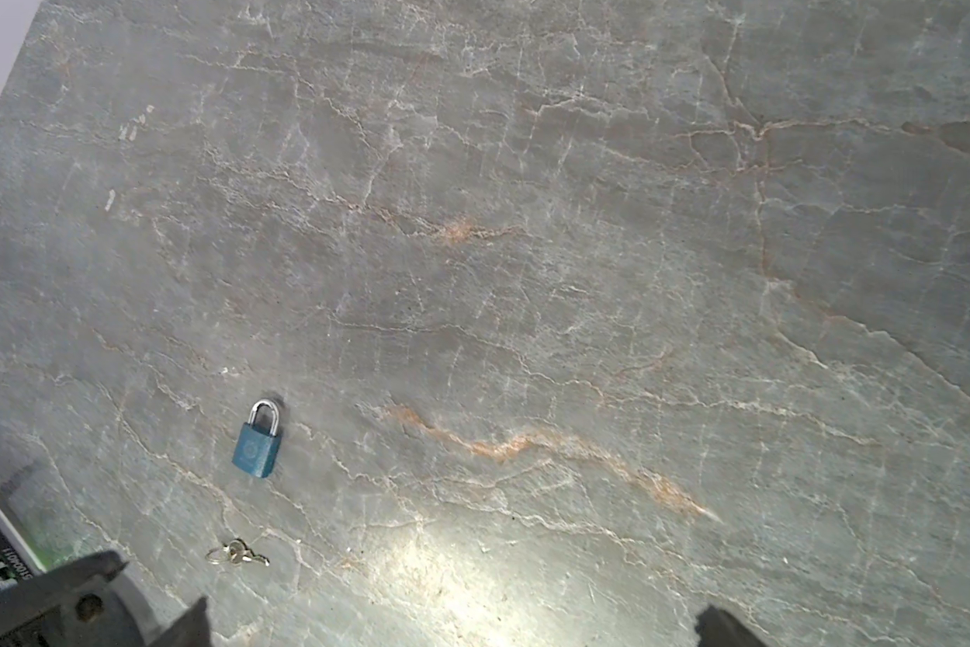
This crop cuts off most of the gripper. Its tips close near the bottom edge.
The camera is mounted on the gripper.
To grasp the blue padlock, the jaws have to slide left.
The approach-axis offset between the TCP and the blue padlock is 193 millimeters.
